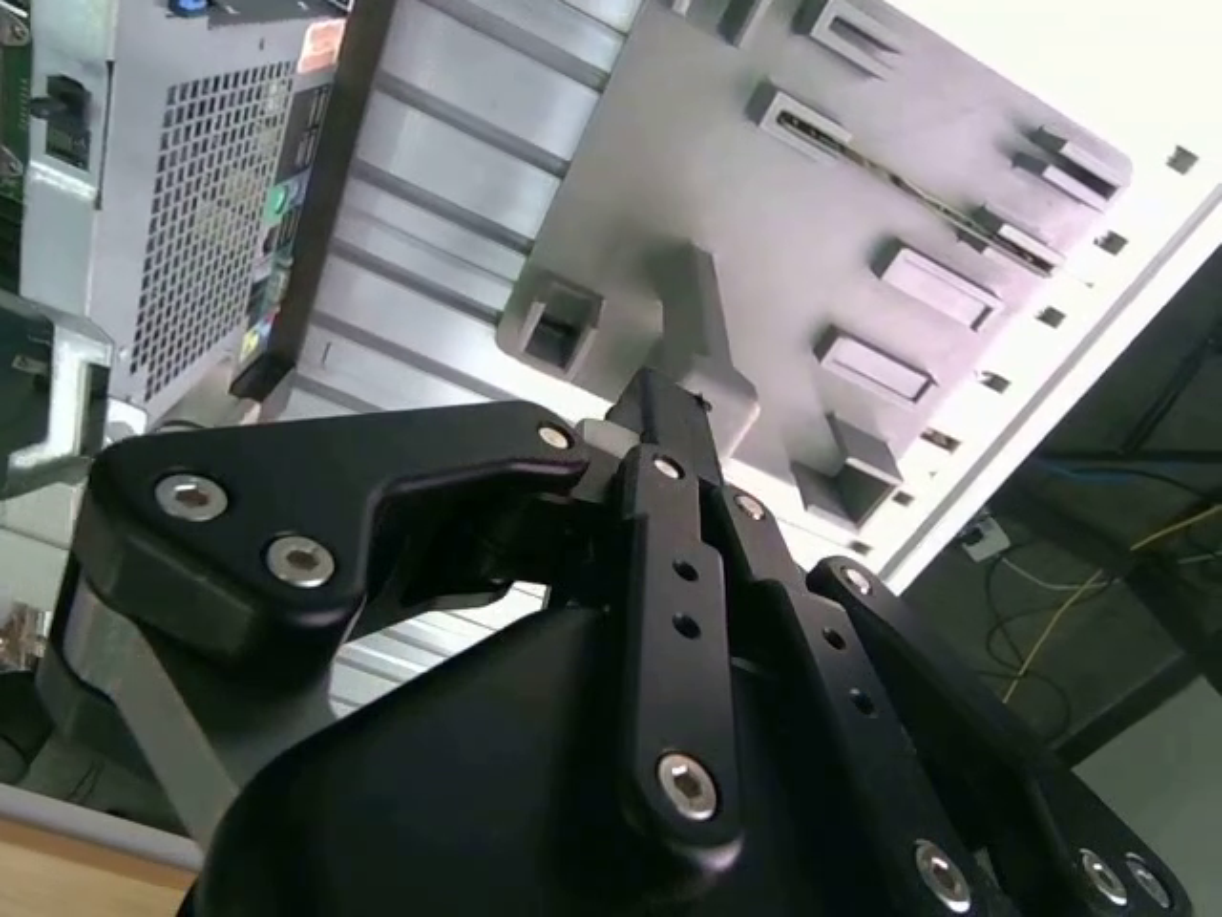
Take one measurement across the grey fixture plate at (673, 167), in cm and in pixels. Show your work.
Real size ≈ 21.5 cm
Opposite edges: (588, 129), (1008, 322)
Size in the image = √((1008 − 588)² + (322 − 129)²) = 462 px
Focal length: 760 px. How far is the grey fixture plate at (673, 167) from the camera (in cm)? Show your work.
Distance = focal length × real size / size in the image = 760 × 21.5 / 462 = 35.4 cm
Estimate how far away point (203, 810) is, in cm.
6.6
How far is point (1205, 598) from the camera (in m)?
1.485
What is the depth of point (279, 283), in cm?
33.8
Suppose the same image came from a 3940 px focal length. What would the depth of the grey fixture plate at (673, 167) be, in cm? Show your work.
Distance = focal length × real size / size in the image = 3940 × 21.5 / 462 = 183.4 cm
